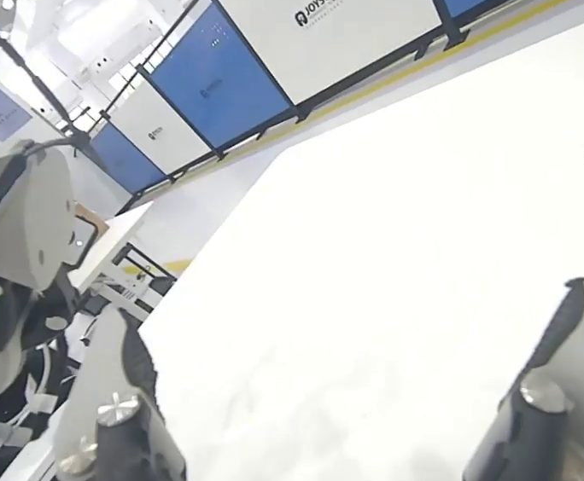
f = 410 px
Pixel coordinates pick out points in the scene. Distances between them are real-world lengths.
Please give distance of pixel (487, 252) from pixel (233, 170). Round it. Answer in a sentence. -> The real-world distance between pixel (487, 252) and pixel (233, 170) is approximately 3.3 m.
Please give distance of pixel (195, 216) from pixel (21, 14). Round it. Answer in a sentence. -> The real-world distance between pixel (195, 216) and pixel (21, 14) is approximately 4.3 m.
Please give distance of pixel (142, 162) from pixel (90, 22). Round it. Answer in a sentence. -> The real-world distance between pixel (142, 162) and pixel (90, 22) is approximately 2.3 m.
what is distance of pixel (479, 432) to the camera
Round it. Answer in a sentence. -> The image puts pixel (479, 432) at a depth of 0.2 m.
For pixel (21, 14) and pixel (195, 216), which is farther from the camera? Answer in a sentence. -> Ranking pixel (21, 14) and pixel (195, 216) by depth, the farther comes out as pixel (21, 14).
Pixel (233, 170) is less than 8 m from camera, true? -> yes
